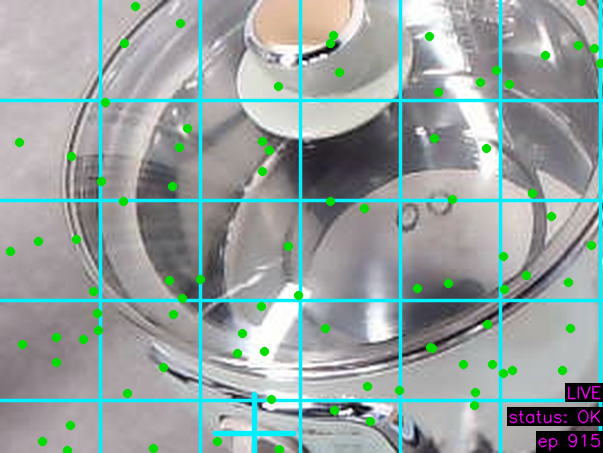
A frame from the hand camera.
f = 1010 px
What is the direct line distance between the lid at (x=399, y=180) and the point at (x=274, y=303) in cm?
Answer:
9.9 cm.
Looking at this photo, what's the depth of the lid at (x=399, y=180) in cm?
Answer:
53.1 cm.
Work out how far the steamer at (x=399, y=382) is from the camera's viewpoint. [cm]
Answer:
36.4 cm.
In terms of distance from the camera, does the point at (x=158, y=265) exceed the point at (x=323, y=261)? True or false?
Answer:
False.
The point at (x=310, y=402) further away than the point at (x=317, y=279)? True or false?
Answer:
False.
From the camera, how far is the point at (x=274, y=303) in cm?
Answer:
48.6 cm.
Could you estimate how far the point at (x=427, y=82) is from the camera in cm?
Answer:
49.5 cm.
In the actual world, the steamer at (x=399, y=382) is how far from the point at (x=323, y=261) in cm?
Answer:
15.8 cm.
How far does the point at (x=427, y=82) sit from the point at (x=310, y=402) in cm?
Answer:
18.9 cm.
